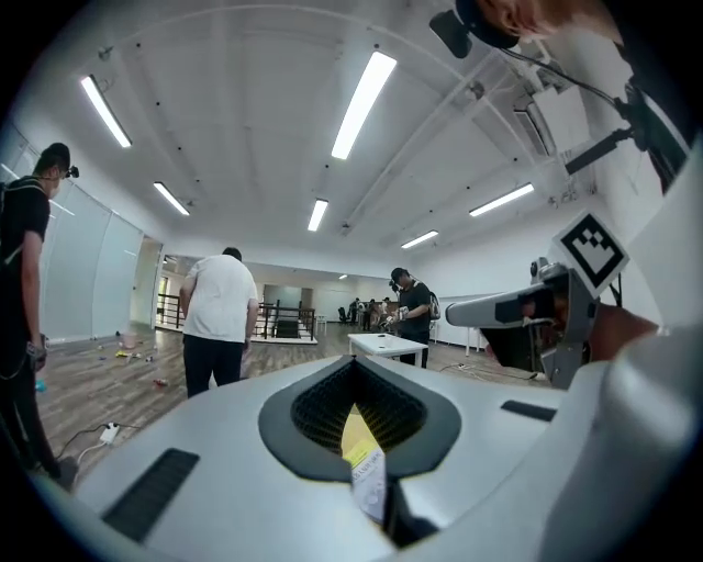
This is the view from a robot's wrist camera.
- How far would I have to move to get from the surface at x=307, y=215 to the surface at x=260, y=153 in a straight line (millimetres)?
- 2105 millimetres.
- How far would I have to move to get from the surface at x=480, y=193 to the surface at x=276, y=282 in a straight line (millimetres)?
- 6370 millimetres.
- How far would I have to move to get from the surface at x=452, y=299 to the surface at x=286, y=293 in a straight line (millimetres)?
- 5501 millimetres.
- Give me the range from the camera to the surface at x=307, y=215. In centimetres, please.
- 438.0 centimetres.
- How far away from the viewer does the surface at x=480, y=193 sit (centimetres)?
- 285.0 centimetres.
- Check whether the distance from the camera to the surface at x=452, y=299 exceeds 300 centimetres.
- Yes.
